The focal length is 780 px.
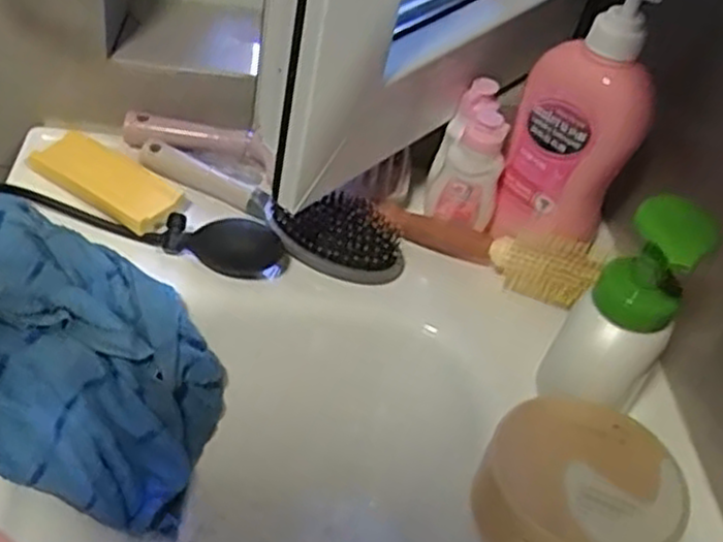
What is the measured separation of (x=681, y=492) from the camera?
0.472 metres

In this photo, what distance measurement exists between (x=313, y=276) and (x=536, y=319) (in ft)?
0.552

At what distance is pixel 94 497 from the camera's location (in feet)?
1.671

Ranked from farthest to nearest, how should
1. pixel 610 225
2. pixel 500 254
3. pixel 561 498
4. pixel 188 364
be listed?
pixel 610 225 > pixel 500 254 > pixel 188 364 > pixel 561 498

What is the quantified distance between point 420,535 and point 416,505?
0.020 meters

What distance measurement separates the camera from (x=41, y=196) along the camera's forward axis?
0.588m

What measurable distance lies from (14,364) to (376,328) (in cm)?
26.6

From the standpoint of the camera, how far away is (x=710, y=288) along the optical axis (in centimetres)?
56.9

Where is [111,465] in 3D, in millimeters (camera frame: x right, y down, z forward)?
(-175, 136, 527)

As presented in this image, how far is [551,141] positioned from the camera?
585 mm

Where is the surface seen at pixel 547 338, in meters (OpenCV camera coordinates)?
(0.133, 0.049, 0.604)

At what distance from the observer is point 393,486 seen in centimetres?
57.8

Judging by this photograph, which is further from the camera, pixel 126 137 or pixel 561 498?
pixel 126 137

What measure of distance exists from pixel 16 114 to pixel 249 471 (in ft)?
1.227

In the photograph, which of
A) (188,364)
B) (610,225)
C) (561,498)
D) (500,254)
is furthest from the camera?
(610,225)

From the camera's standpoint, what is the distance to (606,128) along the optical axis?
0.594m

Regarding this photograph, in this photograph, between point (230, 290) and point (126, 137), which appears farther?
point (126, 137)

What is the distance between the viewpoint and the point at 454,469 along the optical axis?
577 mm

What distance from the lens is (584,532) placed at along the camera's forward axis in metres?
0.436

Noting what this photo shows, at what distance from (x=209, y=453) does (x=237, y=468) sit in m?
0.024

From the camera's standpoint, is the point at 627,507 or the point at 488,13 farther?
the point at 488,13

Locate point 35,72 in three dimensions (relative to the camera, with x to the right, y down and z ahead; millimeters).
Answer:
(-280, -171, 639)

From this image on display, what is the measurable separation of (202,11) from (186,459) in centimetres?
40.6
